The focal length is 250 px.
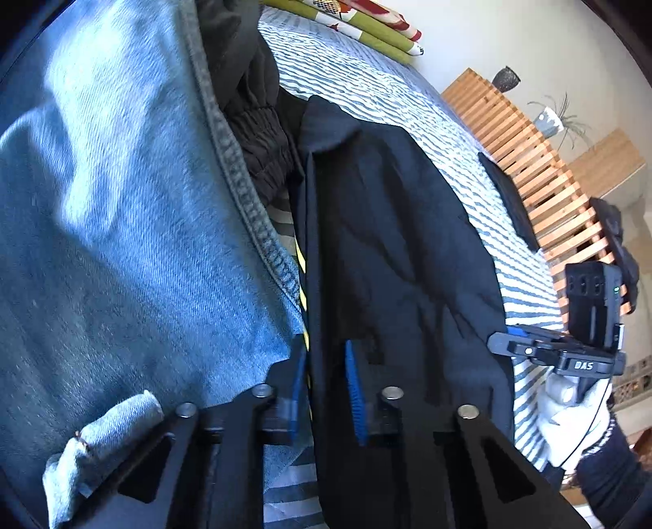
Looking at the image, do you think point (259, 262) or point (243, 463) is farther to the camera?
point (259, 262)

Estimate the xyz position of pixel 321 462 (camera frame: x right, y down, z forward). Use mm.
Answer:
(-3, 87, 94)

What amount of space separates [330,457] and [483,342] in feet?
0.570

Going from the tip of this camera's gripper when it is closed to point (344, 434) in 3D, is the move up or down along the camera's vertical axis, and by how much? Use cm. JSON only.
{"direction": "down", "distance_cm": 4.7}

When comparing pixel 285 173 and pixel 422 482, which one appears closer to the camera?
pixel 422 482

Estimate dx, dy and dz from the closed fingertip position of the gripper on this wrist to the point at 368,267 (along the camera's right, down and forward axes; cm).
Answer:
(2.8, -4.1, 3.7)

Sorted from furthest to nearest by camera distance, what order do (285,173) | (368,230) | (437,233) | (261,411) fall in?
(437,233) > (368,230) > (285,173) > (261,411)

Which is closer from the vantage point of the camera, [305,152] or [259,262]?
[259,262]

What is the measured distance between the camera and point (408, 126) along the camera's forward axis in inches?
13.75

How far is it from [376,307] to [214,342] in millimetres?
104

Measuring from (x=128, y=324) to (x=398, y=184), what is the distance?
22.8 centimetres

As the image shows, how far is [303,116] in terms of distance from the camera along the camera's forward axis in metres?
0.192

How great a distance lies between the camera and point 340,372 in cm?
12.3

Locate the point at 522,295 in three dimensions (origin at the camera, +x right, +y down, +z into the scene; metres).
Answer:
(0.336, 0.033, 0.336)

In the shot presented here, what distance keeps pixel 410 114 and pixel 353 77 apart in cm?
13.3

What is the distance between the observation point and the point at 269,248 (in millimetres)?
111

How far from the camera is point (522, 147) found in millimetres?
688

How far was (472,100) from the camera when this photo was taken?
89.9cm

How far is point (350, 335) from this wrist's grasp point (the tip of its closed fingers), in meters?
0.017

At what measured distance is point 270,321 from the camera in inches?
4.24

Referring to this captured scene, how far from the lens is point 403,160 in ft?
0.799

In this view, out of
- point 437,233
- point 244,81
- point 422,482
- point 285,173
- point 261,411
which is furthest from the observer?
point 437,233

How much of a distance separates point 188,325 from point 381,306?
118mm

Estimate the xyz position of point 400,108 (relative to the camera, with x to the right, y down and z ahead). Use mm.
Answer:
(139, -321, 383)

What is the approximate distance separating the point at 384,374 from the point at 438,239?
17.3cm

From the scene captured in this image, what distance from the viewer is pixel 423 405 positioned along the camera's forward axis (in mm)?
65

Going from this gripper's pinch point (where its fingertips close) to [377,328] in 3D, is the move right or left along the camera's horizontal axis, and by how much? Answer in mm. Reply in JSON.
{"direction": "right", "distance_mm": 32}
